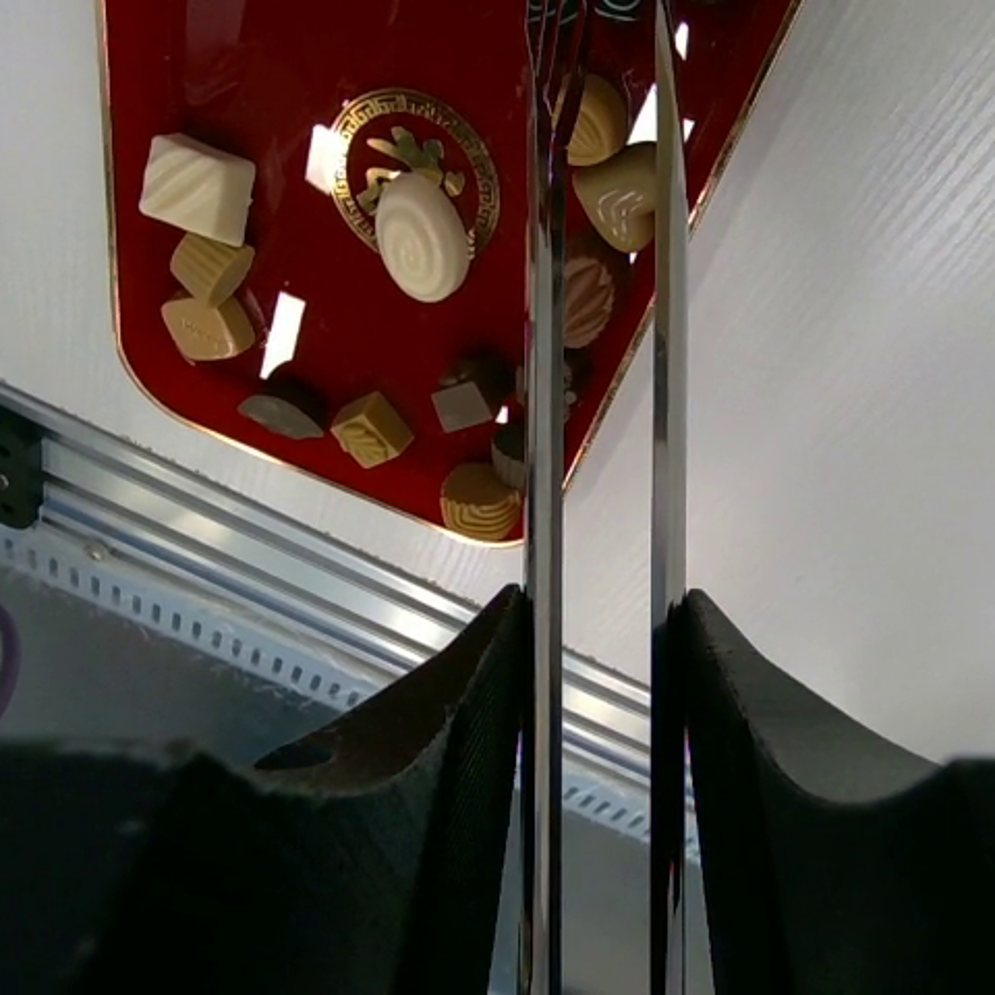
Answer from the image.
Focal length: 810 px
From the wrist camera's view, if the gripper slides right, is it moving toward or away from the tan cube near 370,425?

away from

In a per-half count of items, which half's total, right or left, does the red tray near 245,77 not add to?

right

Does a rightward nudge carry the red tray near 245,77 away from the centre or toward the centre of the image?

toward the centre

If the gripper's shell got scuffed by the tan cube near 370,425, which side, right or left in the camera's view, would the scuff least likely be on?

right

